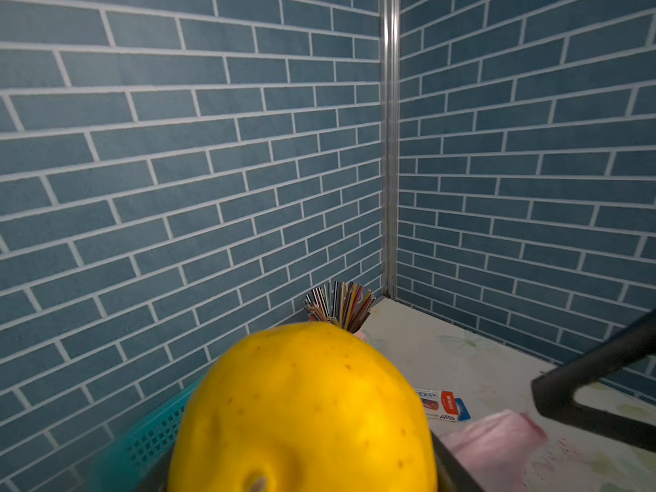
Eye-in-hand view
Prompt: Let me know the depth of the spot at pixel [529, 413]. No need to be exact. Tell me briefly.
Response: About 49 cm from the camera.

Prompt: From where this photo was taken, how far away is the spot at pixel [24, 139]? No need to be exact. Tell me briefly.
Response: Around 31 cm.

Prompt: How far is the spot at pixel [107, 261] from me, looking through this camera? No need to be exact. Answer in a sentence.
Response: The depth is 38 cm.

